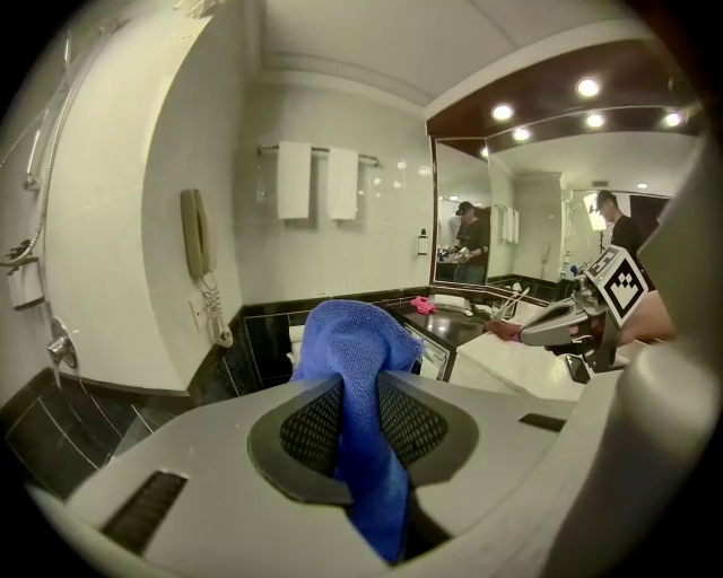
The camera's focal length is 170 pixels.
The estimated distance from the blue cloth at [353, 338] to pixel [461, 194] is one hundred thirty centimetres.
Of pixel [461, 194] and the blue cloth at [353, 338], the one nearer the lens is the blue cloth at [353, 338].
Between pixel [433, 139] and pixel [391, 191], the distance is fifty-eight centimetres.
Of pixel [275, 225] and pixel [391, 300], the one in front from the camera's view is pixel [275, 225].
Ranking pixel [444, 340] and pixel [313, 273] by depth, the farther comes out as pixel [313, 273].
